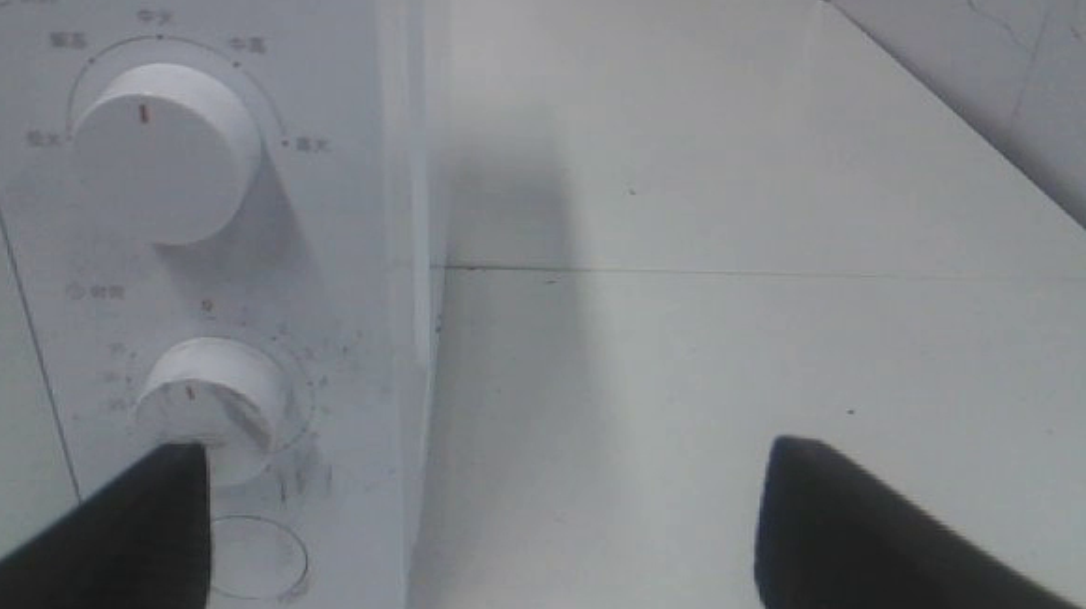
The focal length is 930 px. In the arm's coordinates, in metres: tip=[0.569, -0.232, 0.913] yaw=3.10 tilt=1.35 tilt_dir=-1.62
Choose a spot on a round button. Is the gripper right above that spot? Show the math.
Round button: at (167, 145)
Where the gripper would land: below the image
Offset right in the image ≈ -0.066 m
Offset up in the image ≈ 0.098 m
Image right, in the arm's axes = (cos(yaw), sin(yaw)) = (cos(3.10), sin(3.10)) = (-0.999, 0.042)
Image up, in the arm's axes = (-sin(yaw), cos(yaw)) = (-0.042, -0.999)
Move = offset right · image right + offset up · image up = -0.066 · (-0.999, 0.042) + 0.098 · (-0.042, -0.999) = (0.062, -0.101) m
New position = tip + move = (0.569, -0.232) + (0.062, -0.101) = (0.631, -0.333) m
Length of the move = √(0.062² + (-0.101)²) = 0.119 m
Lined up (within 0.02 m)? 0.119 ≥ 0.02, so no
